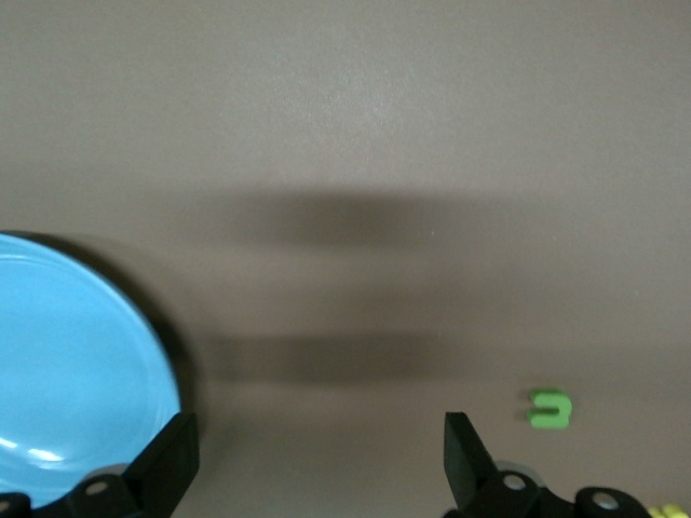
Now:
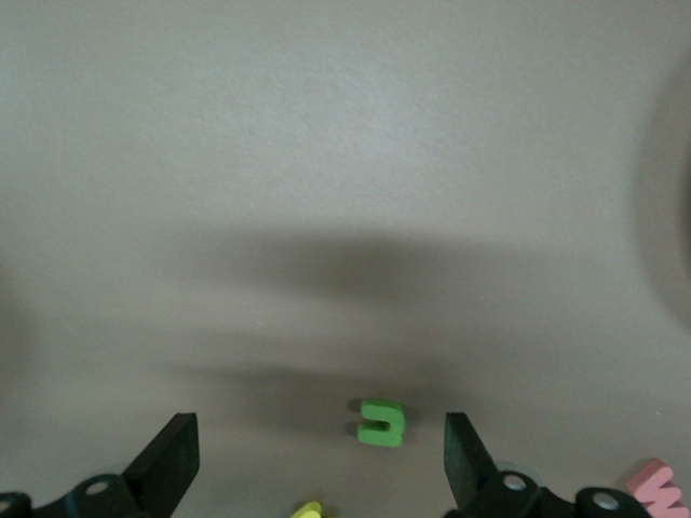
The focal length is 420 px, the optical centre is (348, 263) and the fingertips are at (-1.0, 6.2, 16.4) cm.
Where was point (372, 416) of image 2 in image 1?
[543, 404]
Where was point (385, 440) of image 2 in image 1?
[555, 423]
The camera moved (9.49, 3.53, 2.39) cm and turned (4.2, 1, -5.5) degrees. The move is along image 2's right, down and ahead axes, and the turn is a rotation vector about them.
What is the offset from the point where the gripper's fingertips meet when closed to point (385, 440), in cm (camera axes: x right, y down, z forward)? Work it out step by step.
Match in image 1: (555, 423)
Lens distortion: small
Without the rotation = (555, 423) rotated by (-4.2, -1, 5.5) degrees = (535, 477)
Shift in x = 535 − 385 = 150 px
Pixels from centre = 535 − 348 = 187 px
Depth = (focal length × move right − pixels from centre × move ahead) / shift = (420 × 9.49 − 187 × 2.39) / 150 = (3985.8 − 446.93) / 150 = 3538.87 / 150 = 23.6 cm
Right of the camera = (x − centre x) × depth / focal length = (385 − 348) × 23.6 / 420 = 2.1 cm
Down from the camera = (y − centre y) × depth / focal length = (440 − 263) × 23.6 / 420 = 9.9 cm
From the fingertips = (right, down, depth) − fingertips = (2.1, 9.9, 23.6) − (-1.0, 6.2, 16.4) = (3.1, 3.7, 7.2) cm
Between the fingers? no
